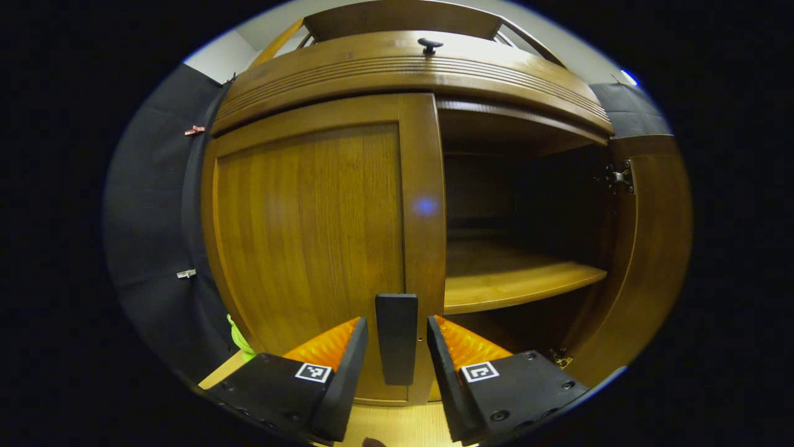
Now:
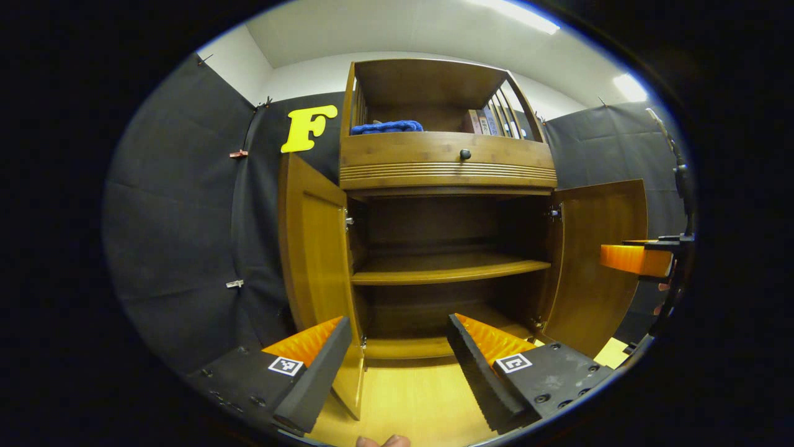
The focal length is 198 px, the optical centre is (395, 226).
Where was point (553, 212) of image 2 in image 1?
[616, 176]
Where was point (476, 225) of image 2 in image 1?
[475, 200]
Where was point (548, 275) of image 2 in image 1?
[595, 293]
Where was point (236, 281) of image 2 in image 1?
[188, 271]
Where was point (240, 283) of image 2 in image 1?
[192, 273]
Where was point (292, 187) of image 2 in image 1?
moved
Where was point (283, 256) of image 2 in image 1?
moved
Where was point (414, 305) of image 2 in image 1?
hidden
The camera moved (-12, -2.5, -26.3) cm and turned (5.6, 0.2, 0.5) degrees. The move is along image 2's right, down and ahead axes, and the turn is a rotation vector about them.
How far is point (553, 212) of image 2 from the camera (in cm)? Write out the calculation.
Match in image 1: (616, 176)
Lens distortion: too large to triangulate
Depth ≈ 38.3 cm
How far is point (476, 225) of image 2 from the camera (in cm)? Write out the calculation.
Match in image 1: (475, 200)
Lens distortion: small
With the camera's turn undone = (475, 200) rotated by (-5.6, -0.2, -0.5) degrees = (473, 219)
Parallax in y = 219 − 225 = -6 px, too small to triangulate
Depth ≈ 73.6 cm
